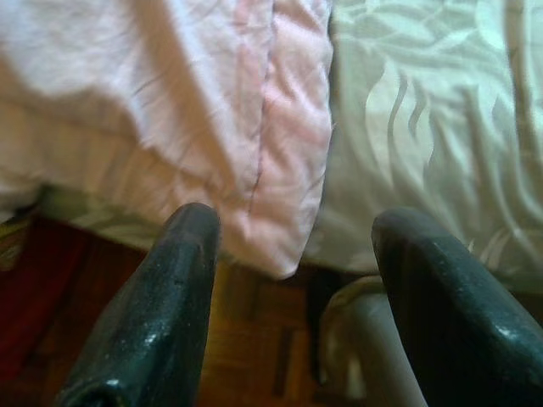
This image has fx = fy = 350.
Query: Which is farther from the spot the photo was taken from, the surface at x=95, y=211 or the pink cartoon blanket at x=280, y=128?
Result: When the surface at x=95, y=211 and the pink cartoon blanket at x=280, y=128 are compared by camera distance, the farther is the surface at x=95, y=211.
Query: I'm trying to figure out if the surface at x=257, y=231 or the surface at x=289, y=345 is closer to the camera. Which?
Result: Between the surface at x=257, y=231 and the surface at x=289, y=345, the one closer to the camera is the surface at x=257, y=231.
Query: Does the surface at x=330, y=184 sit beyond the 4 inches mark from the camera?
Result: Yes
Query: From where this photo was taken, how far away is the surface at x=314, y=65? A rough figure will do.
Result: The range from the camera to the surface at x=314, y=65 is 9 inches.
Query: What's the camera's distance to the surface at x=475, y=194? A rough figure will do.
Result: The surface at x=475, y=194 lies at roughly 10 inches from the camera.
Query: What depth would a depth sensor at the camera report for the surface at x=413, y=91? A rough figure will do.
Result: The surface at x=413, y=91 has a depth from the camera of 10 inches.
